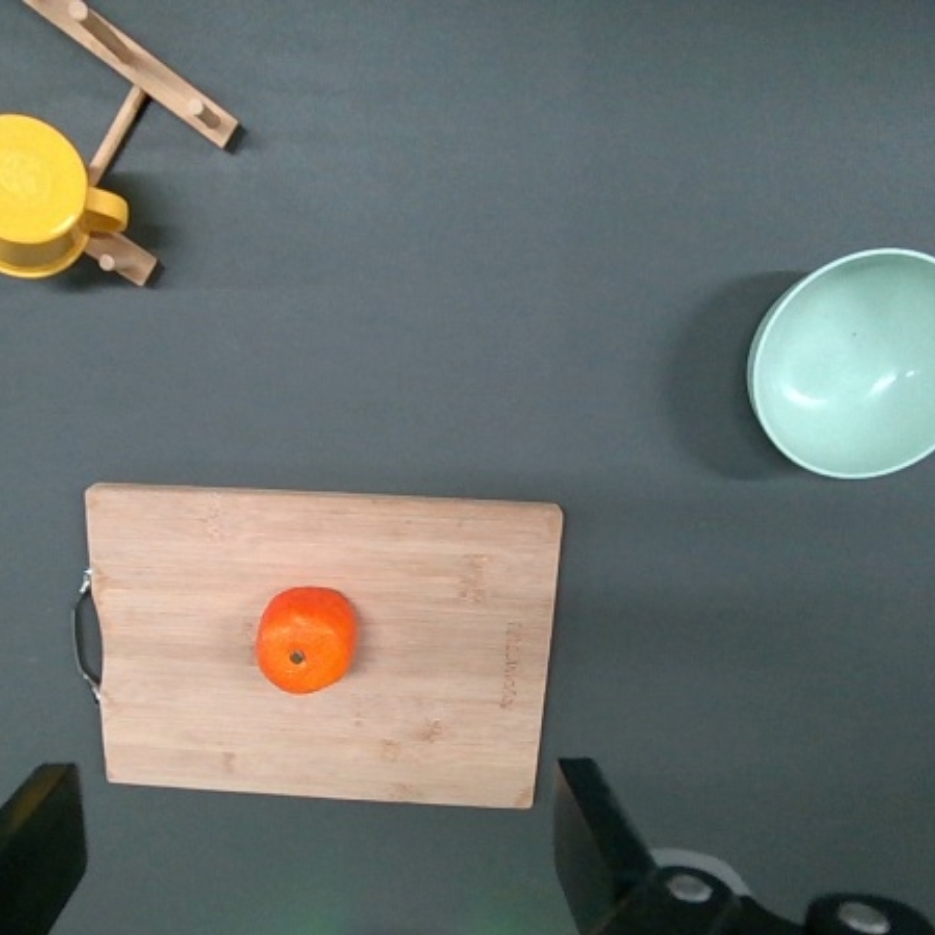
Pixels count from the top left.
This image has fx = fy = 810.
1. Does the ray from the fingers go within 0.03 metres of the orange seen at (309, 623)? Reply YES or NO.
NO
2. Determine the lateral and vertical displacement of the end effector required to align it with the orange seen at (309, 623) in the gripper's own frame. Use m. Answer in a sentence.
The gripper should go 0.031 metres left and 0.044 metres down.
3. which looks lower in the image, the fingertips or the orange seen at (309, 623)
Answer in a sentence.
In the image, the fingertips appear lower than the orange seen at (309, 623).
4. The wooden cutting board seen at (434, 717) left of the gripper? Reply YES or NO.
NO
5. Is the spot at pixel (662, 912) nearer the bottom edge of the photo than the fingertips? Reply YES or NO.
YES.
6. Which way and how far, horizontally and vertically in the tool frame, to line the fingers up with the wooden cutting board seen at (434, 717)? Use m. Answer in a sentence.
Shift 0.055 metres right and 0.129 metres down.
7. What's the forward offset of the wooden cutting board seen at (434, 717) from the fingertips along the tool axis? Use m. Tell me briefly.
About 0.420 metres, forward only.
